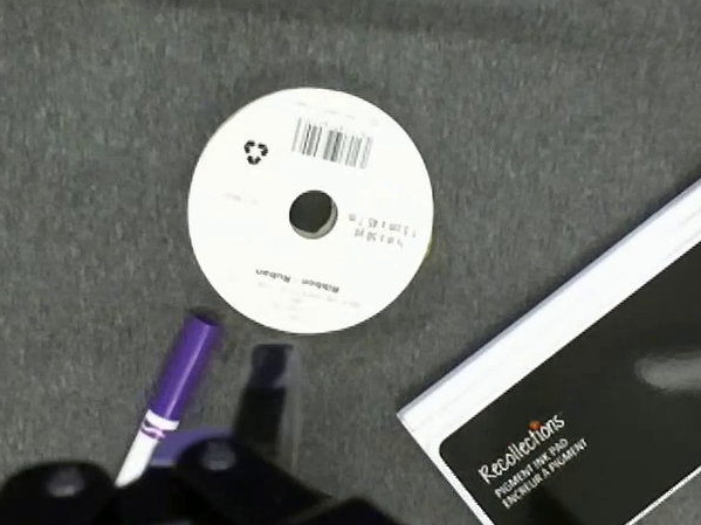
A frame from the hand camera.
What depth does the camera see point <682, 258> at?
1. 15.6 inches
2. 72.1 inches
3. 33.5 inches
1. 15.6 inches
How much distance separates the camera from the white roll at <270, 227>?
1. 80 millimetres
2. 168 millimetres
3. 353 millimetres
3. 353 millimetres
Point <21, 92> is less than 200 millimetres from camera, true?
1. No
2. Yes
1. No
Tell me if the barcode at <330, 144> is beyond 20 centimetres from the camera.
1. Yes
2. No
1. Yes
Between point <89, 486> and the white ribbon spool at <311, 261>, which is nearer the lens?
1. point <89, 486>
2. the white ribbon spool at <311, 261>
1. point <89, 486>
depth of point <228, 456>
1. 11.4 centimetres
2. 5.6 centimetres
1. 11.4 centimetres
